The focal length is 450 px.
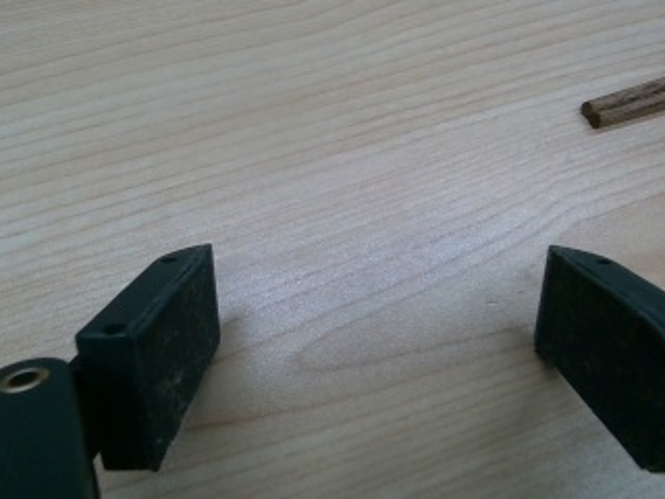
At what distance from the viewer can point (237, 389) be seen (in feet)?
0.328

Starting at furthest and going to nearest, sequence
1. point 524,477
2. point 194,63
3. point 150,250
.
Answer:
point 194,63
point 150,250
point 524,477

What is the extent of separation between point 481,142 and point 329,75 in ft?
0.173

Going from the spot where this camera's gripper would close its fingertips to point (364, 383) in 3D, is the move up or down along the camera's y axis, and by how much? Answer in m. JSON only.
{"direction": "down", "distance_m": 0.024}

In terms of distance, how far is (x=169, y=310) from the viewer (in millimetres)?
71

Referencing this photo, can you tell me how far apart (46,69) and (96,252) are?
0.074m

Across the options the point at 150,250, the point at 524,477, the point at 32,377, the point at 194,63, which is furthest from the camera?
the point at 194,63

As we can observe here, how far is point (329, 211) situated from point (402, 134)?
0.115 feet

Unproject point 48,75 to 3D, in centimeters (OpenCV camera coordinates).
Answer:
(-9.1, -5.6, 14.3)

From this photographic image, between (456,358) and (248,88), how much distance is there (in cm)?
10.2

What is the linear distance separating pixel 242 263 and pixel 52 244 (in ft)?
0.163

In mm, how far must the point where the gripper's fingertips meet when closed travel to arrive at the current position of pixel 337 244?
13

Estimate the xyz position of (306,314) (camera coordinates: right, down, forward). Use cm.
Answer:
(-0.6, 1.6, 10.8)

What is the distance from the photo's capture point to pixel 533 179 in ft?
0.420

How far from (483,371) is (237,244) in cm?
6.7

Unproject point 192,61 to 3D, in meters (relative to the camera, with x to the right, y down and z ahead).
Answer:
(-0.046, -0.062, 0.147)

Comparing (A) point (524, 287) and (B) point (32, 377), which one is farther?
(A) point (524, 287)

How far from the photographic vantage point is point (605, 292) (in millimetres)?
72

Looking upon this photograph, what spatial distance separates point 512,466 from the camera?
0.308 ft

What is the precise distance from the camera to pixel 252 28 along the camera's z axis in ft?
0.510

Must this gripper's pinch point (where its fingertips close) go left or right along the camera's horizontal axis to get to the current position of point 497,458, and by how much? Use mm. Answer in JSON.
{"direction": "right", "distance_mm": 25}

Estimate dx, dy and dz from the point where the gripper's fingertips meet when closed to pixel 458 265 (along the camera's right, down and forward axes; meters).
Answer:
(0.022, -0.002, 0.003)

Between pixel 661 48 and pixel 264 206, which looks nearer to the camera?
pixel 264 206

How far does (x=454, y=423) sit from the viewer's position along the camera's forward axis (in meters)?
0.098

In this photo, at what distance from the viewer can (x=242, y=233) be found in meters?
0.118

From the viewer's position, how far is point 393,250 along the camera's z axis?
0.383ft

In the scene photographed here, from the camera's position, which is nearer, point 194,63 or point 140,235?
point 140,235
